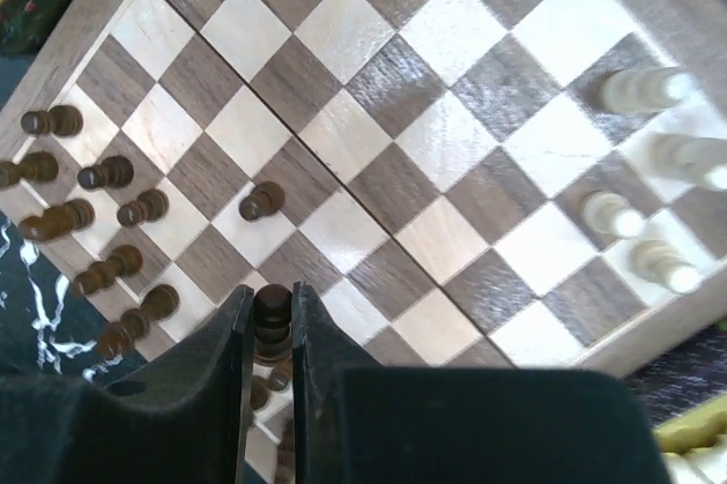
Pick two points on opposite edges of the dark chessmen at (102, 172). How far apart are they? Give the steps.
Actual size ≈ 2.6 cm
Endpoints: (77, 174), (133, 171)
Apparent size = sqrt((133 - 77)^2 + (174 - 171)^2) = 56 px
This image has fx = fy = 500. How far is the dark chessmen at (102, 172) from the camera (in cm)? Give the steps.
Depth = focal length * actual size / apparent size = 500 * 2.6 / 56 = 23.2 cm
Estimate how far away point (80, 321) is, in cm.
30.2
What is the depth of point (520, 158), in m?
0.201
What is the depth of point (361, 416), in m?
0.033
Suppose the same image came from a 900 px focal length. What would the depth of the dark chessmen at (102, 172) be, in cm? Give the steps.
Depth = focal length * actual size / apparent size = 900 * 2.6 / 56 = 41.8 cm
